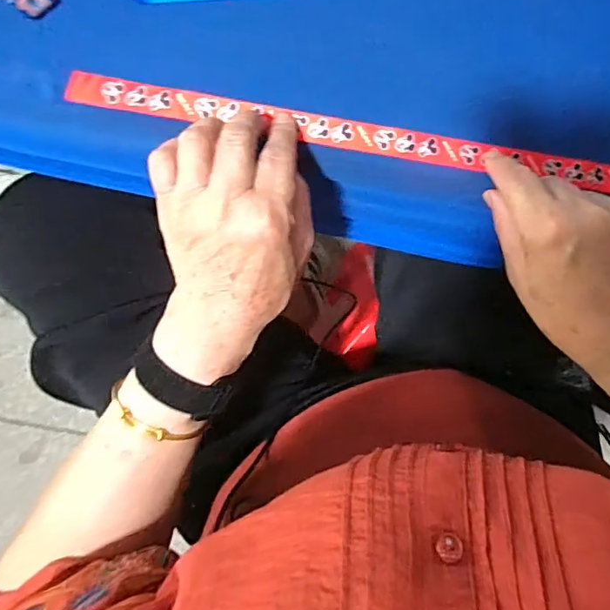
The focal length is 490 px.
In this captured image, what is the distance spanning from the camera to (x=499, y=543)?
0.24 metres

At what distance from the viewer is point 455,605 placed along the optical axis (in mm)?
235

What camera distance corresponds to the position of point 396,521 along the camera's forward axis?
255 millimetres

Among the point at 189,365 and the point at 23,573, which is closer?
the point at 189,365

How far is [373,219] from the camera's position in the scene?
395mm

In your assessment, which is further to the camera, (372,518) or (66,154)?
(66,154)

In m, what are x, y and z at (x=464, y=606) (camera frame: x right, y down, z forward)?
(0.073, 0.129, 0.234)

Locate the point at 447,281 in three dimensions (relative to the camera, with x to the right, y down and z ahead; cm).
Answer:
(13.7, -2.5, 44.8)

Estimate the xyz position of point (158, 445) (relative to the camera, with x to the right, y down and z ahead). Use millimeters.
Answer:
(-84, 80, 346)

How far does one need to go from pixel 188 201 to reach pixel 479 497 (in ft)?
0.73

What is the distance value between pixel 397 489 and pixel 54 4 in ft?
1.23

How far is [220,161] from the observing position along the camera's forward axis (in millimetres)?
286

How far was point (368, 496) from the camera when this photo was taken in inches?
10.41

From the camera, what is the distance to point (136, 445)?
345 mm

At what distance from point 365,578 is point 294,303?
23.02 inches

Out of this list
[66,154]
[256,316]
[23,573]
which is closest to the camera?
[256,316]

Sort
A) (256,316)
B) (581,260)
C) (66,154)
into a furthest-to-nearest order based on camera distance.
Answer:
(66,154)
(256,316)
(581,260)

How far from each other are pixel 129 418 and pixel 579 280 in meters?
0.28

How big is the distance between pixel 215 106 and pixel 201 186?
0.09 meters

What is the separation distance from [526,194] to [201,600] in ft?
0.83

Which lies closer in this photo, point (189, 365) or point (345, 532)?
point (345, 532)

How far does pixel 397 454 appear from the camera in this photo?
11.52 inches

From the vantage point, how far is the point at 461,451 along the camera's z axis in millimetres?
289
